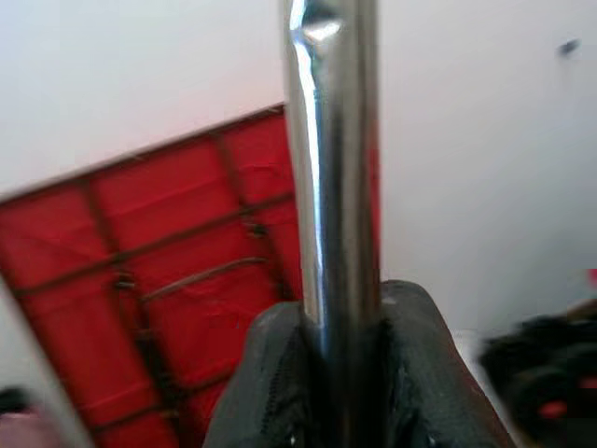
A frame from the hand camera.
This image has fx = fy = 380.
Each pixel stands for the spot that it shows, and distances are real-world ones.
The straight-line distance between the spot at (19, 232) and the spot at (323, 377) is 1.096 m.
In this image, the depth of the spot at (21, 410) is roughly 0.986 m.
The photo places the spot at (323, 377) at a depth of 0.074 m.
